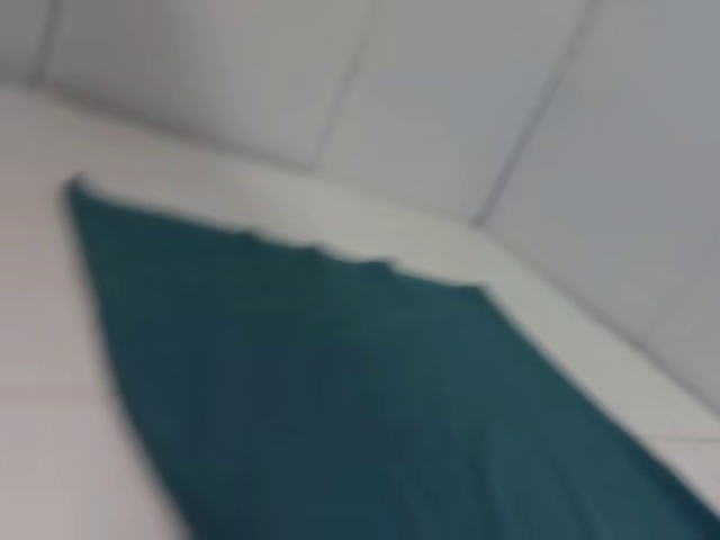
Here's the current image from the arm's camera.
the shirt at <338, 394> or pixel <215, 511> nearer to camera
Pretty sure it's pixel <215, 511>.
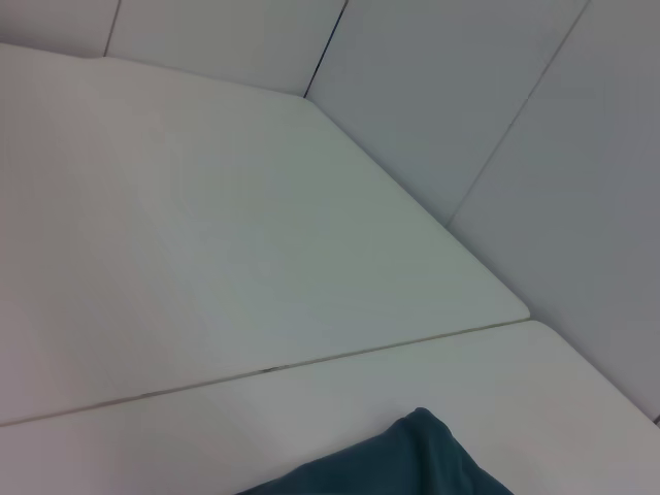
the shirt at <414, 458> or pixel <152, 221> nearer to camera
Pretty sure it's the shirt at <414, 458>.
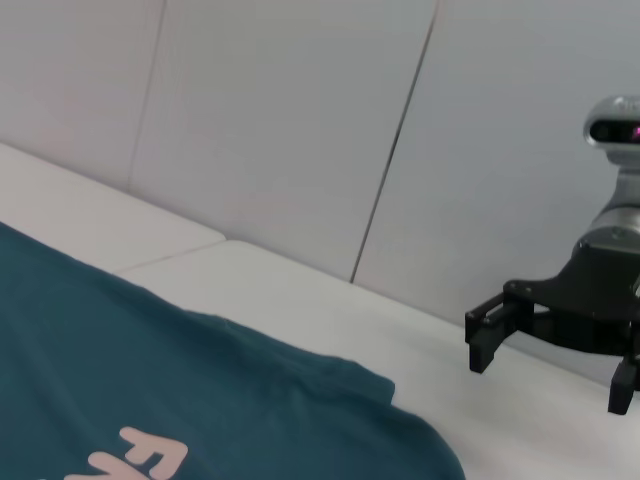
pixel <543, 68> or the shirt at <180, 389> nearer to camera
Pretty sure it's the shirt at <180, 389>.
